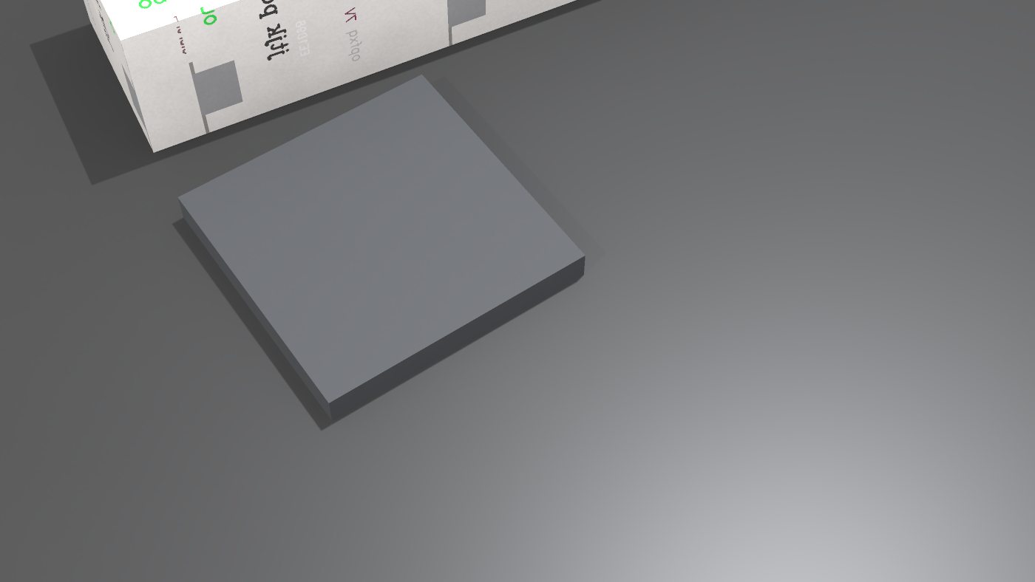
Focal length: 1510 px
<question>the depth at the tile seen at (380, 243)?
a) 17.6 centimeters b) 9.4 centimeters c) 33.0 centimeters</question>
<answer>c</answer>
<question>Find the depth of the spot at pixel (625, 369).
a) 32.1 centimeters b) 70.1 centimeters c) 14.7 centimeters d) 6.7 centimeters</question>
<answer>a</answer>
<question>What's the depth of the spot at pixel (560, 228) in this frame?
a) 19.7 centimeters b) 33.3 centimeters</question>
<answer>b</answer>
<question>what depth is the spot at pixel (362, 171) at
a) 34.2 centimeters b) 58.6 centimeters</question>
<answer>a</answer>
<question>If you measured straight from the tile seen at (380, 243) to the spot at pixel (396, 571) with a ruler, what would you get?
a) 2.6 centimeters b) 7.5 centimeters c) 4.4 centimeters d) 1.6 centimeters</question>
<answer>b</answer>
